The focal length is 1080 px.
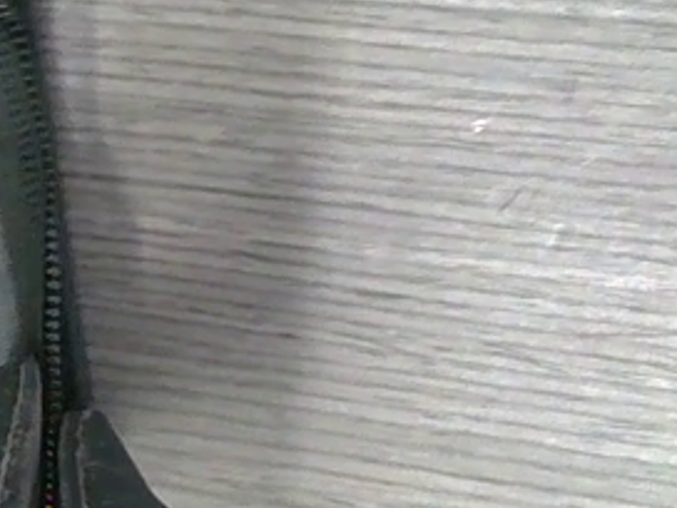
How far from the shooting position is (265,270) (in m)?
0.144

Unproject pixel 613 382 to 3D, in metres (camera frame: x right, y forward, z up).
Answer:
(0.033, 0.148, -0.017)

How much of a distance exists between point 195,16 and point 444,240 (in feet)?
0.138

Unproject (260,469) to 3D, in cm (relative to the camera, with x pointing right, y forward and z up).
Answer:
(-1.1, 15.3, -3.0)

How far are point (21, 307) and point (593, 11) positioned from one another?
0.263 ft

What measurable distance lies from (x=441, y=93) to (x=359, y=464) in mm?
51

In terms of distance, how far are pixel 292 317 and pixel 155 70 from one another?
0.037 m

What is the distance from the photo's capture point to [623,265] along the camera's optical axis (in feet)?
0.471

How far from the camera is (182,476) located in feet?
0.503

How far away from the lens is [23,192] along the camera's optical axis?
141 millimetres

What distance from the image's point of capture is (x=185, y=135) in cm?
13.9

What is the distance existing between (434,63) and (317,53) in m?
0.014

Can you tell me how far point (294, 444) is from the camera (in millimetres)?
151

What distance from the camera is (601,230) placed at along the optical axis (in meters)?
0.142

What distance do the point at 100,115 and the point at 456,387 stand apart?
5.9 centimetres

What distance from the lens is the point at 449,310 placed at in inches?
5.73

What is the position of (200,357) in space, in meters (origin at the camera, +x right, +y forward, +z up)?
(-0.019, 0.148, -0.014)

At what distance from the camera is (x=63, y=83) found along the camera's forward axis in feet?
0.449
